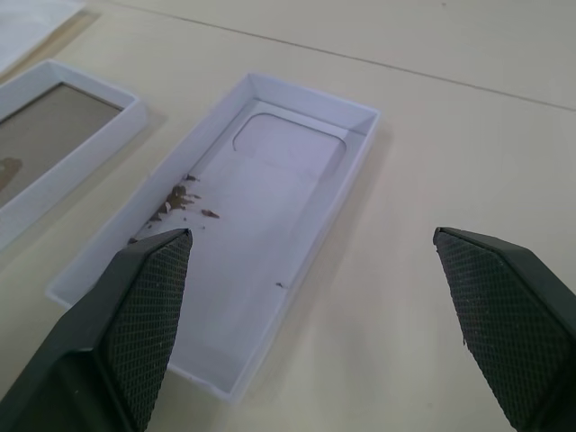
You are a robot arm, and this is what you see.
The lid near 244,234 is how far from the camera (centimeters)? Roughly 20.9 cm.
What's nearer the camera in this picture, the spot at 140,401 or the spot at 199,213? The spot at 140,401.
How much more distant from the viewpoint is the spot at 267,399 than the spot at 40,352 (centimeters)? Roughly 9.6 cm.
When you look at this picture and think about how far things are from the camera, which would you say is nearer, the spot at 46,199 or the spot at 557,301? The spot at 557,301.
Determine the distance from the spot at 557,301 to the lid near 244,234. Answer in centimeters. Roughly 16.2 cm.
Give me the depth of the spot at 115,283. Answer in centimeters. Roughly 6.6 cm.
